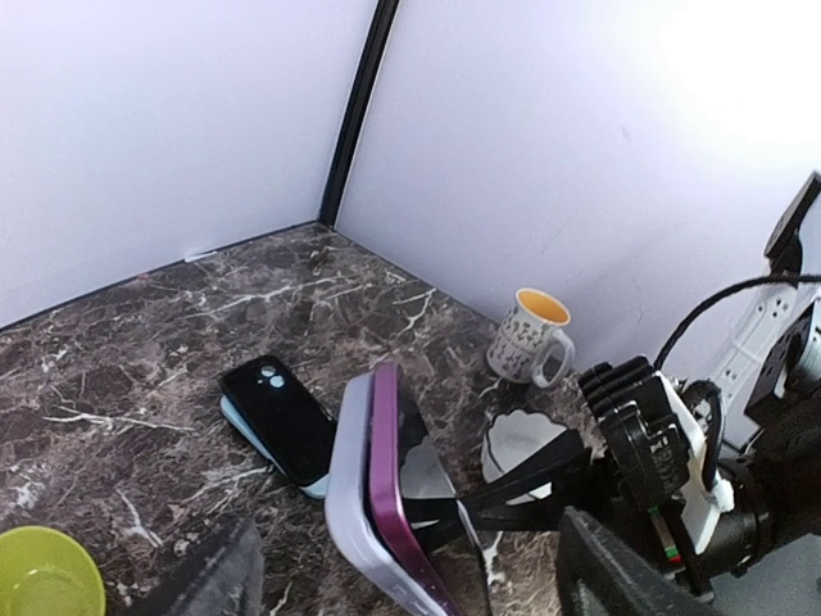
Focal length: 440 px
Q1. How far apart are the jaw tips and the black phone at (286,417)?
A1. Approximately 362 mm

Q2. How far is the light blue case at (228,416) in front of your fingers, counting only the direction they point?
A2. Approximately 276 mm

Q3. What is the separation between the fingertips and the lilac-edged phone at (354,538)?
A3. Approximately 16 mm

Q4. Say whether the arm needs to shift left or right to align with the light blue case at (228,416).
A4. Left

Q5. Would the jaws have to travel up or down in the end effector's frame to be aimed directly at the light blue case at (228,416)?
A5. Down

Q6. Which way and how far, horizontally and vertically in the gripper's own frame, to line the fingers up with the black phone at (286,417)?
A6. Left 120 mm, then down 187 mm

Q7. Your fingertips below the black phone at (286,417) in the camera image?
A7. Yes

